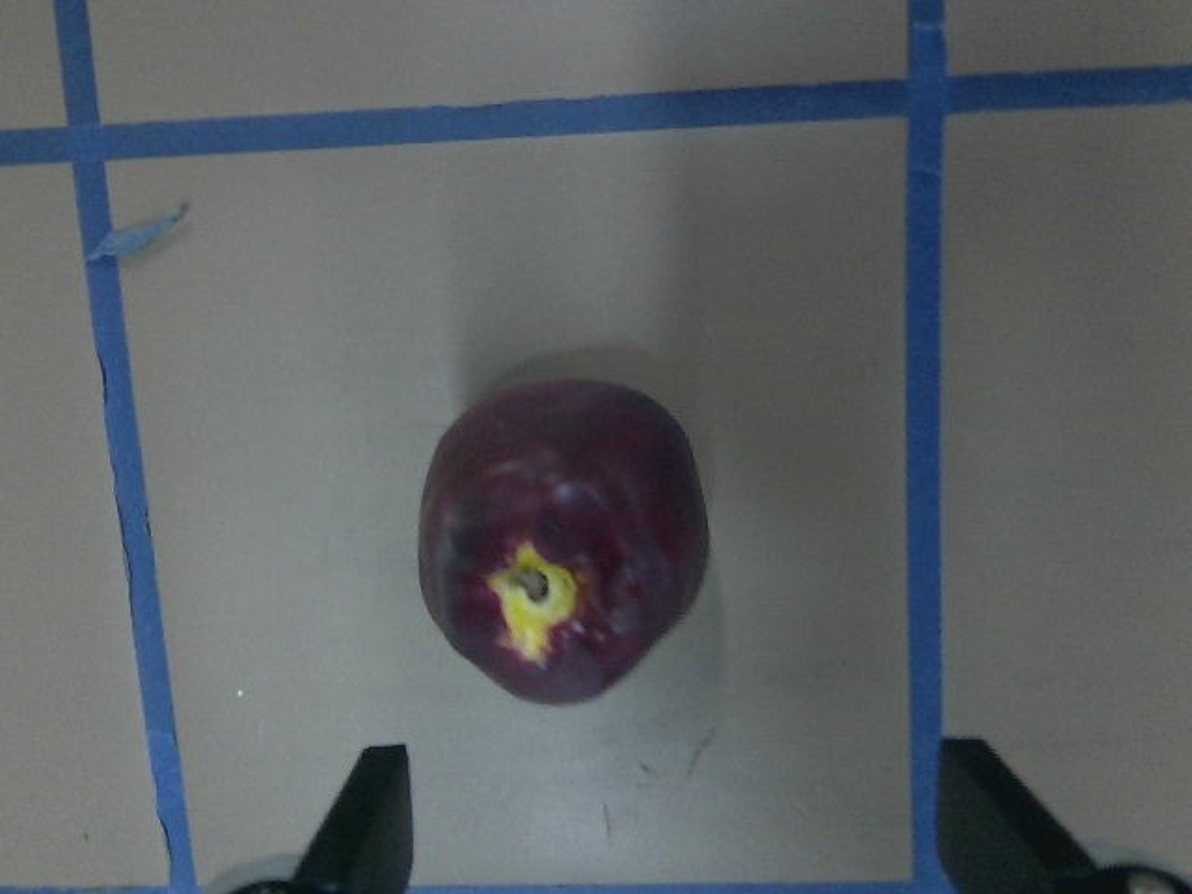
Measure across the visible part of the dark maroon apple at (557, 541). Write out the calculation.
Actual size ≈ 7.3 cm
Endpoints: (419, 541), (706, 541)
Size in the image = 706 - 419 = 287 px
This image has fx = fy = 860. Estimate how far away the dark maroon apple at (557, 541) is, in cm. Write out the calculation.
Depth = focal length × actual size / size in the image = 860 × 7.3 / 287 = 21.9 cm
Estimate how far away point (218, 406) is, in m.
0.249
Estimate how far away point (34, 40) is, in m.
0.233
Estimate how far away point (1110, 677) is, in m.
0.255
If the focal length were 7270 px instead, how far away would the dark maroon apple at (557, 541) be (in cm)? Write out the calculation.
Depth = focal length × actual size / size in the image = 7270 × 7.3 / 287 = 184.9 cm
